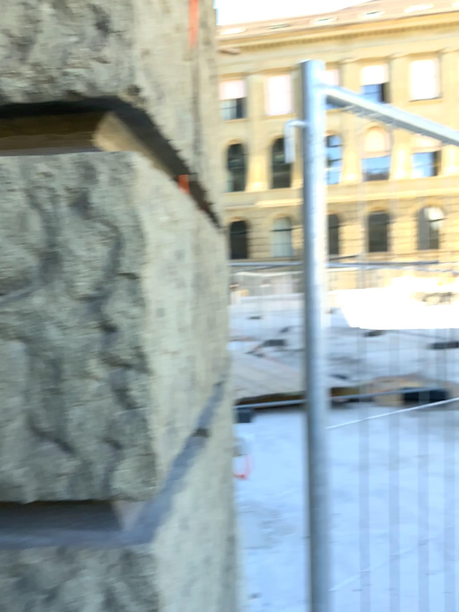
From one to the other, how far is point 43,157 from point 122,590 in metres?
0.57

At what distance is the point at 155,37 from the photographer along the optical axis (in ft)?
2.71

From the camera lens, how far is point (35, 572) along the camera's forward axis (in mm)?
715

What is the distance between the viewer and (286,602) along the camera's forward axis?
9.61ft

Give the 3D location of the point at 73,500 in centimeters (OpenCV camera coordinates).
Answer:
(-22, 27, 76)

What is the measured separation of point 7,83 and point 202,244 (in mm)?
692

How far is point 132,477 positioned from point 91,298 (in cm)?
23

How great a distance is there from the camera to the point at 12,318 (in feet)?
2.31

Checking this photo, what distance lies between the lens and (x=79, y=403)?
71 centimetres

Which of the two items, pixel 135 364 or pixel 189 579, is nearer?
pixel 135 364

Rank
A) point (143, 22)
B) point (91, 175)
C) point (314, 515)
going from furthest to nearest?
point (314, 515) > point (143, 22) > point (91, 175)

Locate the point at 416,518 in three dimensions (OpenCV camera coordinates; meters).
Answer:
(1.32, 1.50, 3.87)

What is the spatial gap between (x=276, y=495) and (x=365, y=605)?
1500 mm

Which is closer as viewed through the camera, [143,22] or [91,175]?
[91,175]

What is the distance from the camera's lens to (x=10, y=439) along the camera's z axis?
715 millimetres

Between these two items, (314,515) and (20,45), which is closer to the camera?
(20,45)

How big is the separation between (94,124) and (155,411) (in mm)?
402

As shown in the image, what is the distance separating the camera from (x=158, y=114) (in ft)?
2.83

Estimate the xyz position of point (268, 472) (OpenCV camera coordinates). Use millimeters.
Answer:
(342, 1464, 4836)

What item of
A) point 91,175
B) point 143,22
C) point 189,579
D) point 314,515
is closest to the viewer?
point 91,175

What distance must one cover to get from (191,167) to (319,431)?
0.64m

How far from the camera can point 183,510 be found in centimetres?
92

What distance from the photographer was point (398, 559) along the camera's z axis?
10.9 ft
